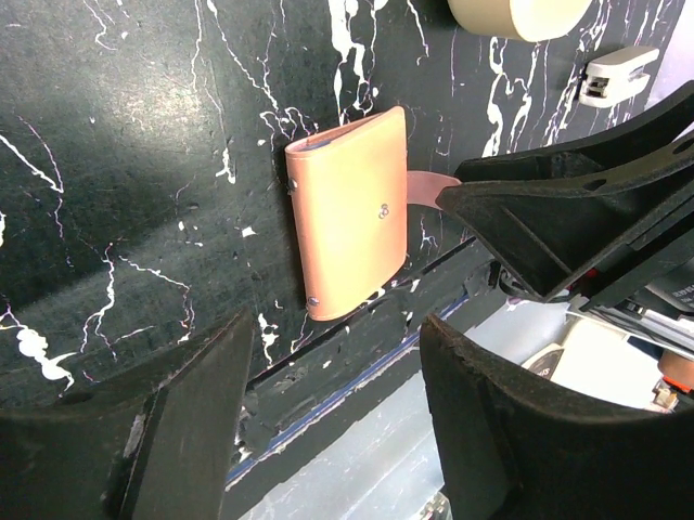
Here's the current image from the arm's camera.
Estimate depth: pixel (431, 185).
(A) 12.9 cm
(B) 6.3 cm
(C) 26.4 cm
C
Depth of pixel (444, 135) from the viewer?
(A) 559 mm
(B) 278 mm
B
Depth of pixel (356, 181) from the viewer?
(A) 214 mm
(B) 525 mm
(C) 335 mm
A
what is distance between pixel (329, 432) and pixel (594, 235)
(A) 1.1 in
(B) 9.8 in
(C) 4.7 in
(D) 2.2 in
B
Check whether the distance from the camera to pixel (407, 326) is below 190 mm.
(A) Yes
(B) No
B
